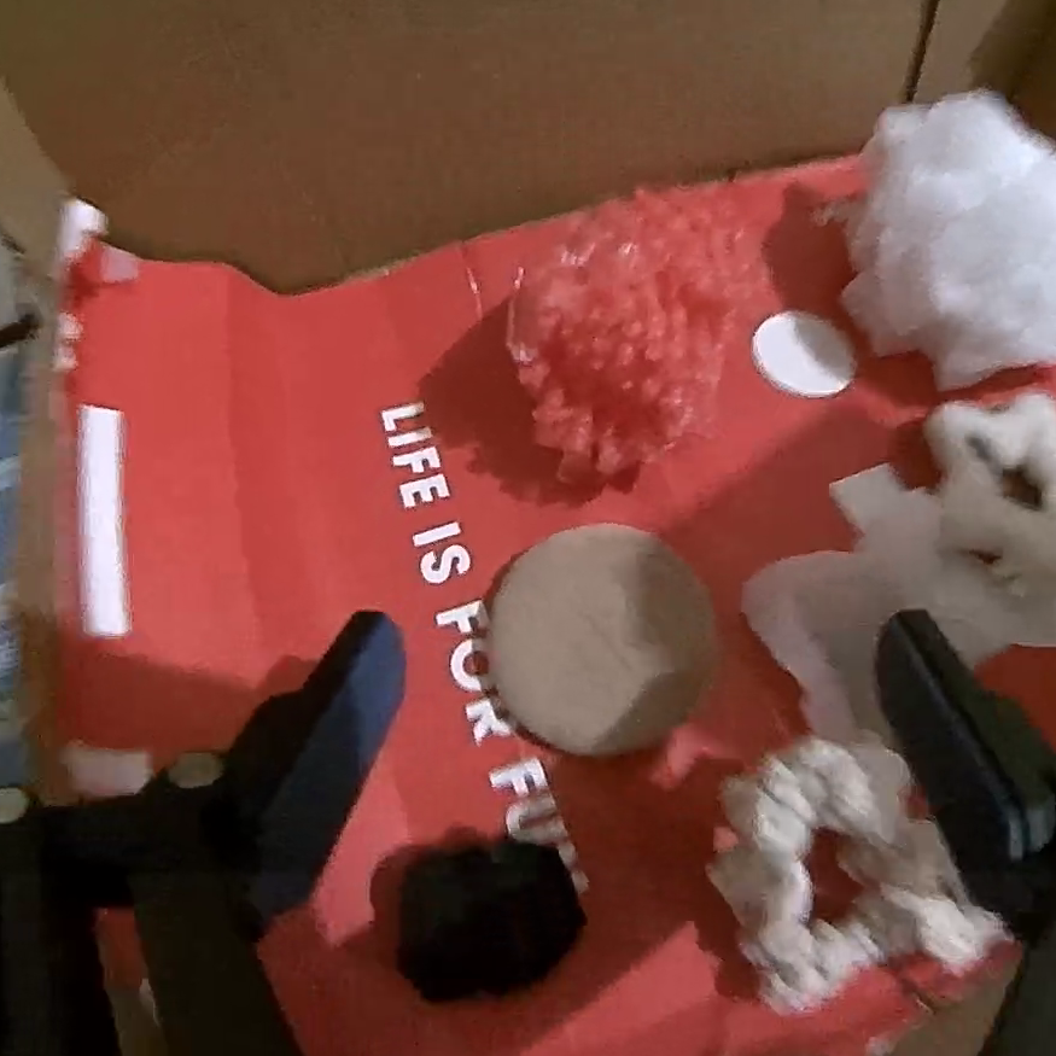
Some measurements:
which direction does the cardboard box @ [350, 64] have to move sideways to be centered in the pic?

right

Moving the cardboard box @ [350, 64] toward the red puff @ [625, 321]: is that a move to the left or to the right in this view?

right

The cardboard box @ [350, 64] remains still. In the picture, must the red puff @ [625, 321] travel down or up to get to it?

up

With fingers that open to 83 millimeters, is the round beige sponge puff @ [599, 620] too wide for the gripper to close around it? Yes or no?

no

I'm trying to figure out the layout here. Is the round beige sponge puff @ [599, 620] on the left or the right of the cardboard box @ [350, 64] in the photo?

right

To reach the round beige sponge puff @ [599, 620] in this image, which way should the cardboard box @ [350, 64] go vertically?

down

